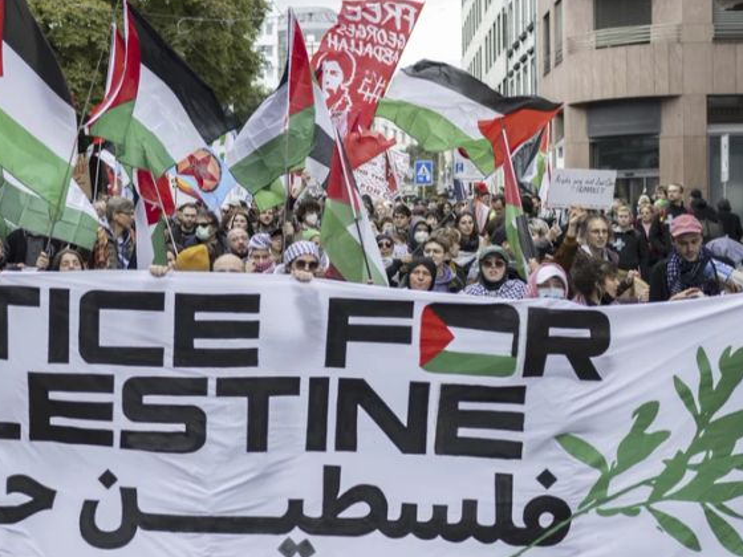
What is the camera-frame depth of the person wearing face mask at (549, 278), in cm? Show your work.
Edge pixels: (529, 283), (569, 283)
Actual span across the view ≈ 22.2 cm
Apparent span = 569 - 529 = 40 px
Focal length ≈ 1330 px
Distance = focal length * actual span / apparent span = 1330 * 22.2 / 40 = 738.1 cm
